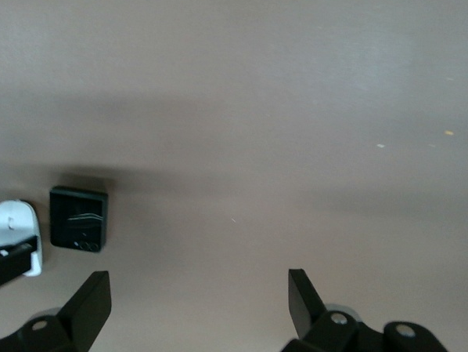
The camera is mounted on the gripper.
### Is the mouse at a distance of less than 80 cm from the tips of the gripper fingers? True or false?
True.

### The phone is on the left or the right of the end effector?
left

### How far forward, along the gripper's axis, is the phone from the tips of the jaws (centimeters)?
22.9

